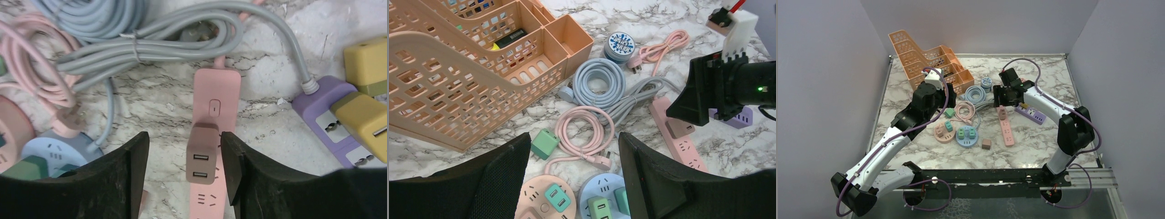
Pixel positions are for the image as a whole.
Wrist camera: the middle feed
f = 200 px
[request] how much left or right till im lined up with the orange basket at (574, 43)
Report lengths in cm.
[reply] left by 1.2 cm
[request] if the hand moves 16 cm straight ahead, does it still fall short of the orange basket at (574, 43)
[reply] yes
